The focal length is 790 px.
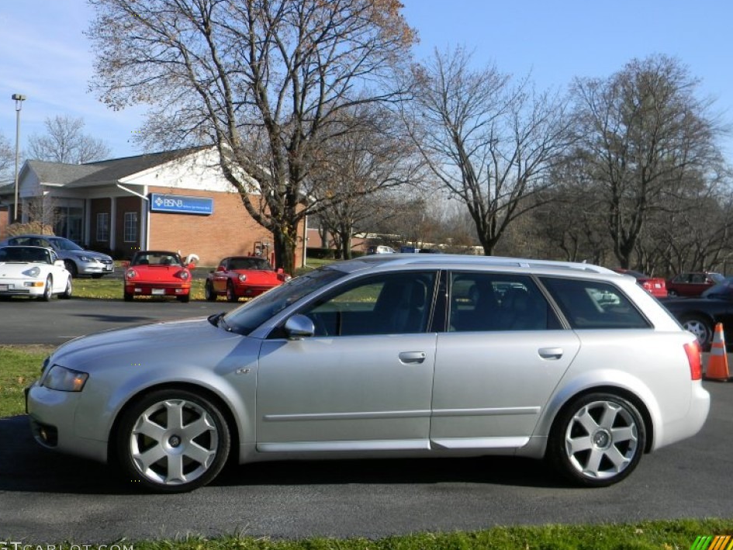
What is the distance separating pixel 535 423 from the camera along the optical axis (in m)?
5.39

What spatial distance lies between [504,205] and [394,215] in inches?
251

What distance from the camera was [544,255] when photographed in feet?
191

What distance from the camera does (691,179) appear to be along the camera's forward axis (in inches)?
1819

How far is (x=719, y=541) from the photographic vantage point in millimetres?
4334

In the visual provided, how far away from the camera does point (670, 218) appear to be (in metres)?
50.5

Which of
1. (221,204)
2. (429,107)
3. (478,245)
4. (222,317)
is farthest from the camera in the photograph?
(478,245)

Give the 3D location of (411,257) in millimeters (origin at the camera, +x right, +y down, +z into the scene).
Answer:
(333, -126, 5857)

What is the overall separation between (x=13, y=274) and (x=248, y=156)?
889 cm

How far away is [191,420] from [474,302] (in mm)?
2082

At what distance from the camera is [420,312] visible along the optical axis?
18.0ft

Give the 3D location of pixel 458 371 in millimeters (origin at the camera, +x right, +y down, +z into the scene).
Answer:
(610, 647, 5281)

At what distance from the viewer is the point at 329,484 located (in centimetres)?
532

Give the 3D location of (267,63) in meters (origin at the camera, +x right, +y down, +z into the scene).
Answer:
(-3.34, -7.18, 26.89)

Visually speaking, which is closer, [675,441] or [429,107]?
[675,441]

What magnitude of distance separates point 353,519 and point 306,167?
22.3 meters

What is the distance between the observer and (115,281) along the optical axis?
2851 cm

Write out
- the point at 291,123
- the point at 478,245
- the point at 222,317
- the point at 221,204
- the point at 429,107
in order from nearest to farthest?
the point at 222,317 < the point at 291,123 < the point at 429,107 < the point at 221,204 < the point at 478,245

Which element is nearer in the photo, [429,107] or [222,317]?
[222,317]

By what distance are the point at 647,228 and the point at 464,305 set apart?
48.0 metres

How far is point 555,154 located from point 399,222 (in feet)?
60.4

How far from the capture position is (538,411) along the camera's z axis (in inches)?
212
